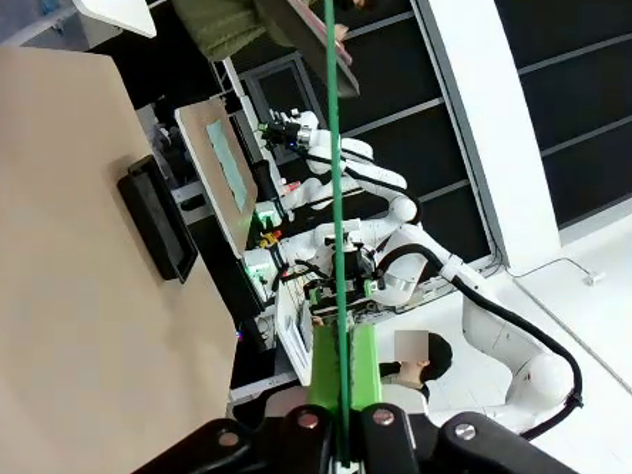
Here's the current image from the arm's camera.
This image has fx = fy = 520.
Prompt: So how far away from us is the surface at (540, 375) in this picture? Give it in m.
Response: 0.87

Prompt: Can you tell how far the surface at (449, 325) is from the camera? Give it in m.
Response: 4.60

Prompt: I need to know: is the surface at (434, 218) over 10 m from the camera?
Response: no

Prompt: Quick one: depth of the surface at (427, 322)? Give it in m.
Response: 4.76

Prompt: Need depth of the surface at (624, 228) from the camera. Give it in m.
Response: 4.83

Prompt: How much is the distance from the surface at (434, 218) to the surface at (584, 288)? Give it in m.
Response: 1.63

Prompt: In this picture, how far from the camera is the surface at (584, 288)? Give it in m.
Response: 4.28

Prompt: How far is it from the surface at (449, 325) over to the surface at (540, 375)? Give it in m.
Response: 3.86

